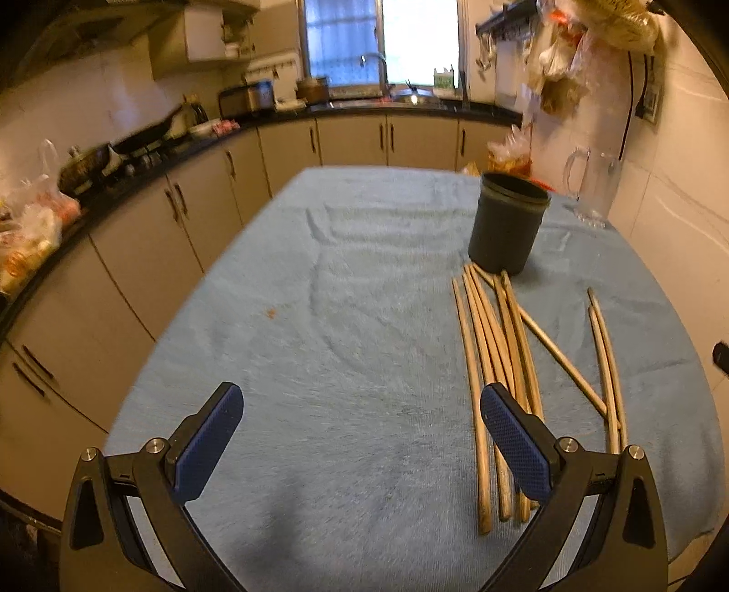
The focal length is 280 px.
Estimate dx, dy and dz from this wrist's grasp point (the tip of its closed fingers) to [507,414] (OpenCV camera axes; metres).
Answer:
(0.051, 0.004, -0.047)

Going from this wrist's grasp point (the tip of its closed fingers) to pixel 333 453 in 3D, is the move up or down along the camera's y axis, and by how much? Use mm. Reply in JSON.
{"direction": "down", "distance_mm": 66}

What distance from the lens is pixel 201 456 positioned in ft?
0.22

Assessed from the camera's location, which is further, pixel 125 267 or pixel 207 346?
pixel 125 267

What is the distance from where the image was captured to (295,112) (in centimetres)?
124.3

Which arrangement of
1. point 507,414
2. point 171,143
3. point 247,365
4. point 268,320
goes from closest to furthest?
1. point 507,414
2. point 247,365
3. point 268,320
4. point 171,143

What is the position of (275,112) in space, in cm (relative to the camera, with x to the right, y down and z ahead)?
(-50.0, -110.2, 128.4)

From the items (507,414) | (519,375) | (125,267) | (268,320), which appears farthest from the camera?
(125,267)

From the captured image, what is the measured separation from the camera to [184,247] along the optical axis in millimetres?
926

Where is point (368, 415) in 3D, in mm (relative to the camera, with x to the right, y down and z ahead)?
(4, 79, 188)

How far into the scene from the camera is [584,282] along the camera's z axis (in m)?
0.28

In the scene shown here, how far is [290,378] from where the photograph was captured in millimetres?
211

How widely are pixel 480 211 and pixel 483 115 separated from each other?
49.71 inches

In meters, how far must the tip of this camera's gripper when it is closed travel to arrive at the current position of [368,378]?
0.08

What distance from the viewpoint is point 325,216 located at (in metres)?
0.40

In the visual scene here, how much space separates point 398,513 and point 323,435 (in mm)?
75

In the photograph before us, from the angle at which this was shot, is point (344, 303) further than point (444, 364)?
Yes

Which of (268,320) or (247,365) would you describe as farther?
(268,320)

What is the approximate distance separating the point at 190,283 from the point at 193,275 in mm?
39

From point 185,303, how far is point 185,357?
0.260ft

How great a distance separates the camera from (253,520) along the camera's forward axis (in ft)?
0.42

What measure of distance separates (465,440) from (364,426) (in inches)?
2.82

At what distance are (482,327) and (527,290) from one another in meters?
0.09

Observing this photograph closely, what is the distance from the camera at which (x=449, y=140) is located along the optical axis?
1210 millimetres

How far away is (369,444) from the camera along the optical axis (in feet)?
0.56

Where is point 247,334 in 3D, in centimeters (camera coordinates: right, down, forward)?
(-10.6, 2.9, 24.3)

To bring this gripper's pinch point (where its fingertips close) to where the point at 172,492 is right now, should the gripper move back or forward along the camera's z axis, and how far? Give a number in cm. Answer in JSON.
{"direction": "back", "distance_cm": 8.3}
